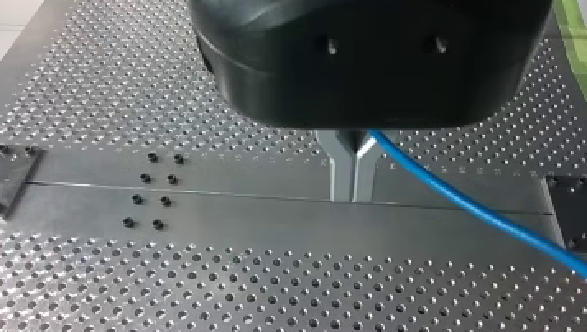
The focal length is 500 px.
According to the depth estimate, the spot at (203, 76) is 26.7 inches from the camera.
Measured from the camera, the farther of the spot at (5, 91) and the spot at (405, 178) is the spot at (5, 91).
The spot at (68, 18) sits 30.3 inches from the camera.
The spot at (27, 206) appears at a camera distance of 21.4 inches.
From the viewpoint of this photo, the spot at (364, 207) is 21.0 inches away.
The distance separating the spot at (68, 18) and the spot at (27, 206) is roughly 13.8 inches.
